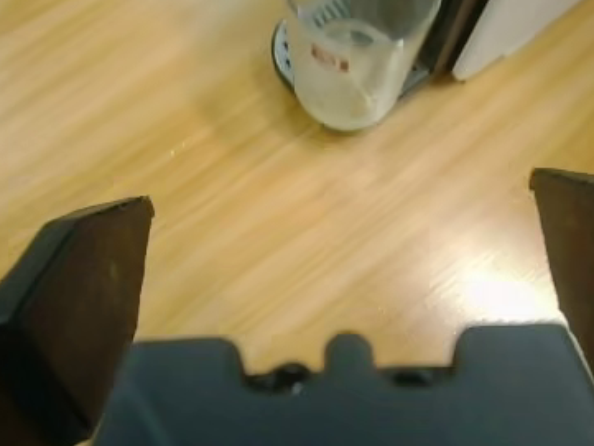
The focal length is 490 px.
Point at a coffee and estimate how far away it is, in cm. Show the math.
Location: (348, 91)
Opposite edges: (298, 81), (407, 65)
Span in the image = √((407 - 298)² + (81 - 65)²) = 110 px
Actual span ≈ 5.7 cm
Distance from the camera = focal length · actual span / span in the image = 490 · 5.7 / 110 = 25.4 cm
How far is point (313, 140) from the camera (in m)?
0.312
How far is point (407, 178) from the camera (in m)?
0.312
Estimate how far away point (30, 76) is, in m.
0.305
